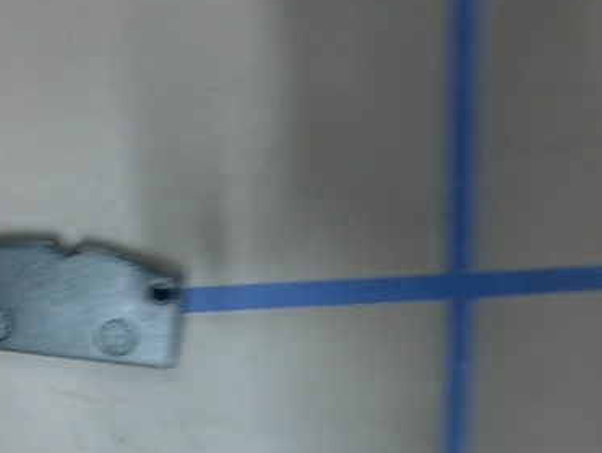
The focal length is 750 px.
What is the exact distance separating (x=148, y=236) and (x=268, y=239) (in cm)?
4.5

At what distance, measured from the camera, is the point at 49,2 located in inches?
10.39

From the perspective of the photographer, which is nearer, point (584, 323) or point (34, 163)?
point (34, 163)

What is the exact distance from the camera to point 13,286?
26.6 centimetres

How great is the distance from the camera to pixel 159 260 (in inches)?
10.98

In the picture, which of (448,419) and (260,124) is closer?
(260,124)

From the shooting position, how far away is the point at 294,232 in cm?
28.1

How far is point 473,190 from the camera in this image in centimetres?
28.3

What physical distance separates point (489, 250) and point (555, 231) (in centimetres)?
2.6

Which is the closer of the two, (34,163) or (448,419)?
(34,163)

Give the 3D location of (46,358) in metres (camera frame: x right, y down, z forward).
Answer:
(-0.097, 0.050, 0.281)

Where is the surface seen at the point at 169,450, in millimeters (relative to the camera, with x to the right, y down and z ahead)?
(-52, 88, 289)

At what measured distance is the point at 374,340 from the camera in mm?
288

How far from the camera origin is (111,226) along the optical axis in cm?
27.6

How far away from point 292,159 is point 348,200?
25 mm

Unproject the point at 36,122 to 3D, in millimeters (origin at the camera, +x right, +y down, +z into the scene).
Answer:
(-95, -37, 269)

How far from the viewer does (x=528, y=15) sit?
275 mm

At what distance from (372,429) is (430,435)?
0.077 ft

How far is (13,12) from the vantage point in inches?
10.39

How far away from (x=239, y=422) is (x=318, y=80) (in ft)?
0.44

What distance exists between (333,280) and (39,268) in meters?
0.11
